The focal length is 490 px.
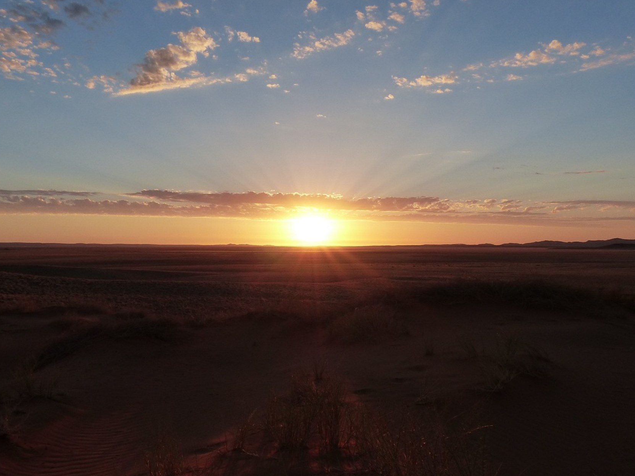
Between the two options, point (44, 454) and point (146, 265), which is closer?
point (44, 454)

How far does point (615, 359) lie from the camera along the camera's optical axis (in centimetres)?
946

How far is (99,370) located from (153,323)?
2.86 meters

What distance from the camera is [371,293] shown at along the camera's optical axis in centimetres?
1762

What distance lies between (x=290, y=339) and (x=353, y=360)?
3.26 meters

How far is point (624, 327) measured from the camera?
1249 cm

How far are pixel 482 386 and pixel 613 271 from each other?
3659cm

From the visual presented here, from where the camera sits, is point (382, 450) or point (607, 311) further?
point (607, 311)

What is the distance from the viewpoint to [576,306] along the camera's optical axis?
14294mm

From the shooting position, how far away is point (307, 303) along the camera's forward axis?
1802 centimetres

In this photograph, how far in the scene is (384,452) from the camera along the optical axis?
15.4ft

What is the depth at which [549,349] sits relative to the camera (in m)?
10.2

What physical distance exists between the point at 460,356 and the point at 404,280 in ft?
78.0

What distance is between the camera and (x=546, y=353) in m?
9.13

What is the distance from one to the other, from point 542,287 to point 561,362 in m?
6.62

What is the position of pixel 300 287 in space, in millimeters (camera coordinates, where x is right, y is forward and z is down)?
(-1089, 31100, 3152)

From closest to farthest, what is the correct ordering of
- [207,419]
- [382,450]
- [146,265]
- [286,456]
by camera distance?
1. [382,450]
2. [286,456]
3. [207,419]
4. [146,265]

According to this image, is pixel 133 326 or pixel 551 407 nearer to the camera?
pixel 551 407

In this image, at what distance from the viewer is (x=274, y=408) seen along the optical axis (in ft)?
20.9

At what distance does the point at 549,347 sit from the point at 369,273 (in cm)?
3482

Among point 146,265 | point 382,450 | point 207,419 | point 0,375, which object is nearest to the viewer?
point 382,450

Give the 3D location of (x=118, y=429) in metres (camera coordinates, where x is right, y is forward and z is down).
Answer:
(-3.40, 8.27, 3.27)

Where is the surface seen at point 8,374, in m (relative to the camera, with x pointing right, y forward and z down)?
(-8.03, 12.50, 3.57)
